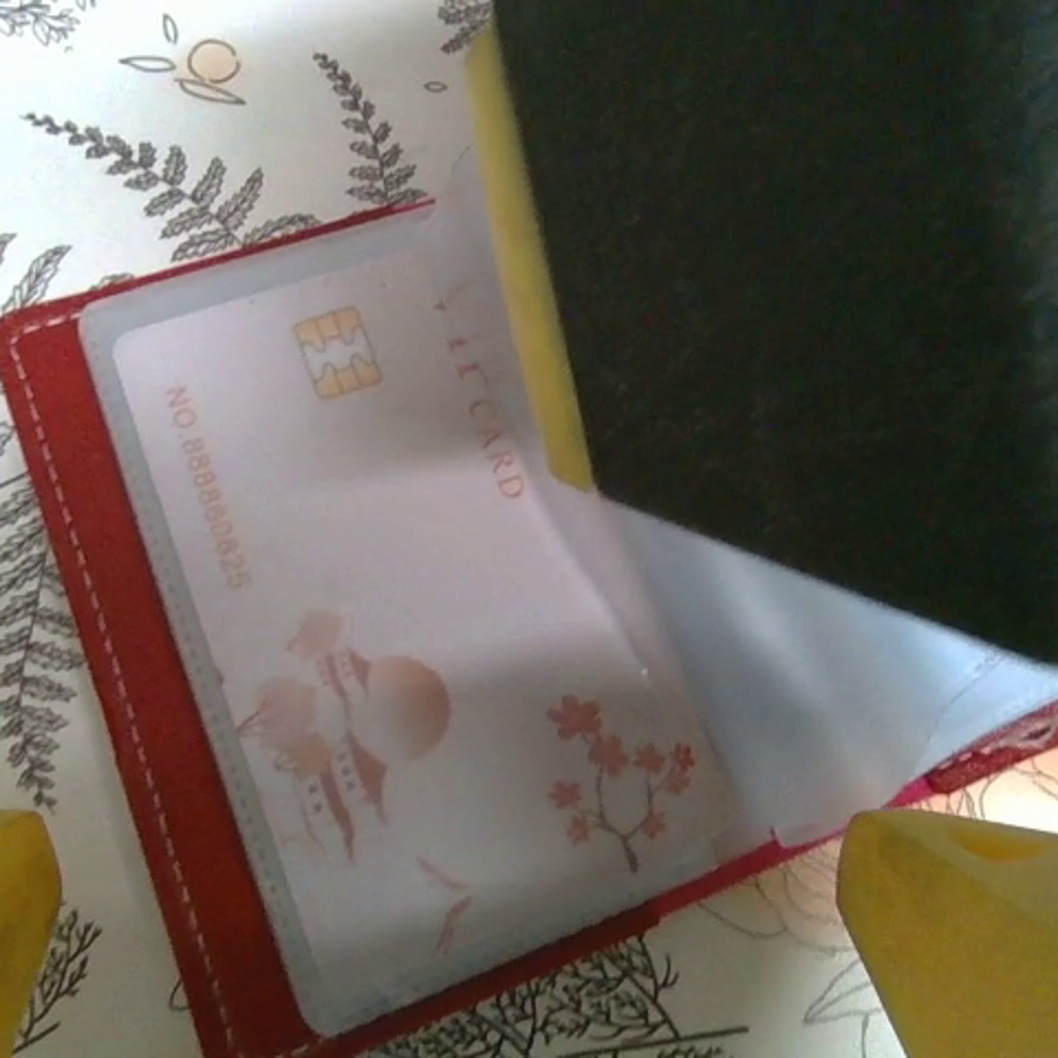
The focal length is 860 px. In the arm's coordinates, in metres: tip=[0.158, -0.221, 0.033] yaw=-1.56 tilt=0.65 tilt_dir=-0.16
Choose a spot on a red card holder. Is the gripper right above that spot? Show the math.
Red card holder: pixel (243, 1003)
Where the gripper would land: (464, 823)
Offset right in the picture ≈ -0.028 m
Offset up in the picture ≈ -0.022 m
Picture right, in the arm's axes = (cos(yaw), sin(yaw)) = (cos(-1.56), sin(-1.56)) = (0.011, -1.000)
Picture up, in the arm's axes = (-sin(yaw), cos(yaw)) = (1.000, 0.011)
Move = offset right · picture right + offset up · picture up = -0.028 · (0.011, -1.000) + (-0.022) · (1.000, 0.011) = (-0.022, 0.028) m
Goal = tip + move = (0.158, -0.221) + (-0.022, 0.028) = (0.136, -0.193) m
Distance to move = √((-0.022)² + 0.028²) = 0.036 m
Lined up (within 0.02 m)? 0.036 ≥ 0.02, so no
